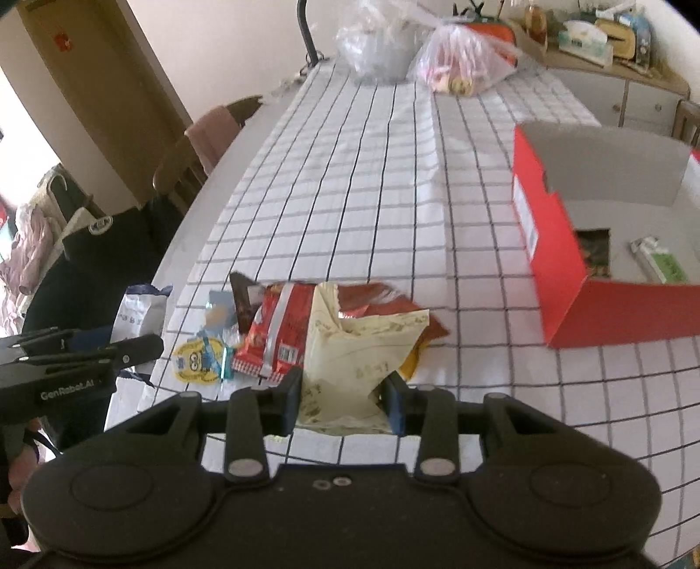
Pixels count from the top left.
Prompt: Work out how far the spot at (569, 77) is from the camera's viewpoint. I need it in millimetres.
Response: 552 mm.

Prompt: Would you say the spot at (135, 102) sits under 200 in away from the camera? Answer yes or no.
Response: Yes.

